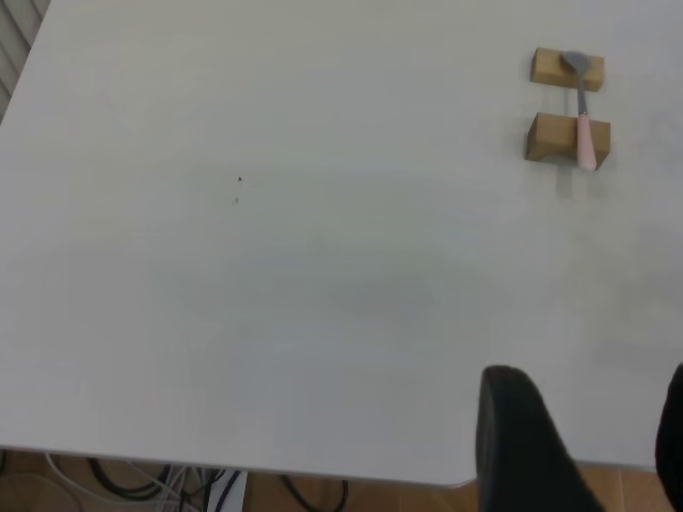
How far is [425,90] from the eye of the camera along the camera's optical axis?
1.929 feet

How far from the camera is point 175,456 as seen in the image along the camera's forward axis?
17.65 inches

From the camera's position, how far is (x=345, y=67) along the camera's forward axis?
598 mm

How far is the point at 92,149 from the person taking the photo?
55.3 centimetres

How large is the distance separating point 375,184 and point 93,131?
0.244 meters

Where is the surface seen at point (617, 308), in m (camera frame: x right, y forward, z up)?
(0.204, 0.501, -0.034)

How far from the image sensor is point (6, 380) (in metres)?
0.468

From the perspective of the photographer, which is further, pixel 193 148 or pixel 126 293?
pixel 193 148

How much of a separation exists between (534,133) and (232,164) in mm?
251

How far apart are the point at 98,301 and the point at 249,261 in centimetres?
11.5

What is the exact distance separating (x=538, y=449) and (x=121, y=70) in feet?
1.912

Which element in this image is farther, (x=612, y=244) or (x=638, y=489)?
(x=638, y=489)

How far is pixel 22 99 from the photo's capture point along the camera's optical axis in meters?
0.575

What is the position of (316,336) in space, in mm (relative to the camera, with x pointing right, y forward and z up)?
(-24, 486, -54)

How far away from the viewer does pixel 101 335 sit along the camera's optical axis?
48.3cm

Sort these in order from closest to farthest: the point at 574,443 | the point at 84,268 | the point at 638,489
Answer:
the point at 574,443
the point at 84,268
the point at 638,489

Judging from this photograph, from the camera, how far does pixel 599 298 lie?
1.655 ft
